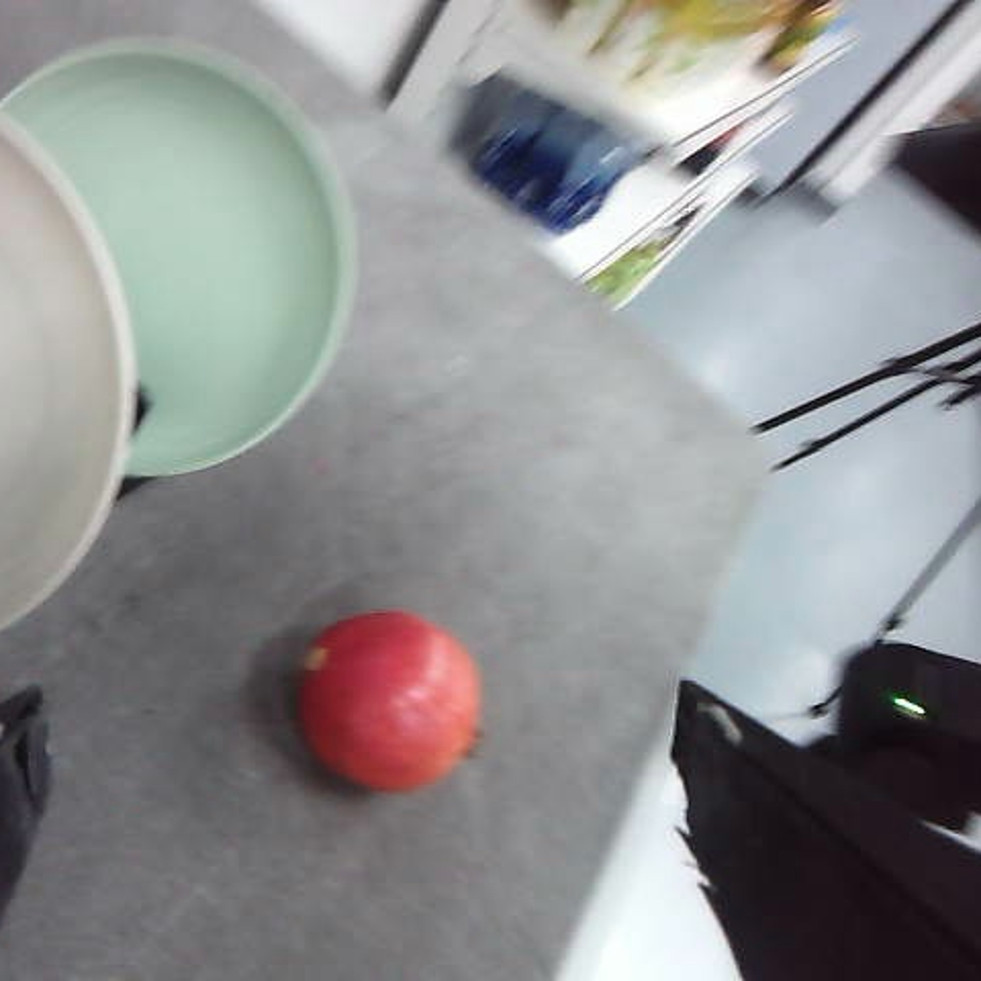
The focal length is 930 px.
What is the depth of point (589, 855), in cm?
48.0
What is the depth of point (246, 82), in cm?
44.4
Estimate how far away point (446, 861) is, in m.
0.438
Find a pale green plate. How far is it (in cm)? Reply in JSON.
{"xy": [211, 193], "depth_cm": 46.7}
